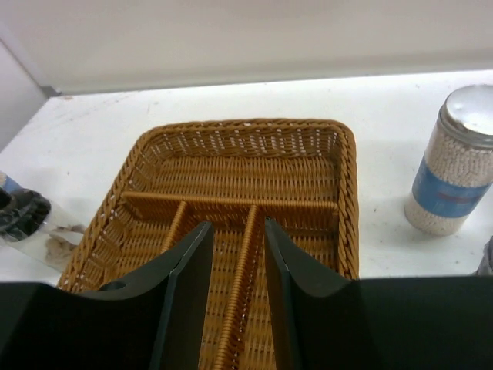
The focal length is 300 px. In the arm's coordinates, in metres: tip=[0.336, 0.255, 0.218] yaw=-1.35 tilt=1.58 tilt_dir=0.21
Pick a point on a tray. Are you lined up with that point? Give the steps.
Tray: pixel (308, 166)
Where the gripper would land if lowered vertically: (287, 334)
Error right in the image ≈ 0.050 m
Error up in the image ≈ 0.199 m
Image right, in the arm's axes = (cos(yaw), sin(yaw)) = (cos(-1.35), sin(-1.35)) = (0.219, -0.976)
Image up, in the arm's axes = (-sin(yaw), cos(yaw)) = (0.976, 0.219)
Move = error right · image right + error up · image up = 0.050 · (0.219, -0.976) + 0.199 · (0.976, 0.219) = (0.205, -0.005) m
New position = tip + move = (0.336, 0.255) + (0.205, -0.005) = (0.541, 0.250) m
Distance to move = √(0.205² + (-0.005)²) = 0.205 m
Lined up (within 0.02 m)? 0.205 ≥ 0.02, so no
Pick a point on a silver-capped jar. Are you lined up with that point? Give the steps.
Silver-capped jar: pixel (456, 173)
Where the gripper would land if lowered vertically: (287, 334)
Error right in the image ≈ 0.162 m
Error up in the image ≈ 0.087 m
Image right, in the arm's axes = (cos(yaw), sin(yaw)) = (cos(-1.35), sin(-1.35)) = (0.219, -0.976)
Image up, in the arm's axes = (-sin(yaw), cos(yaw)) = (0.976, 0.219)
Move = error right · image right + error up · image up = 0.162 · (0.219, -0.976) + 0.087 · (0.976, 0.219) = (0.120, -0.139) m
New position = tip + move = (0.336, 0.255) + (0.120, -0.139) = (0.456, 0.116) m
Distance to move = √(0.120² + (-0.139)²) = 0.184 m
Lined up (within 0.02 m)? 0.184 ≥ 0.02, so no
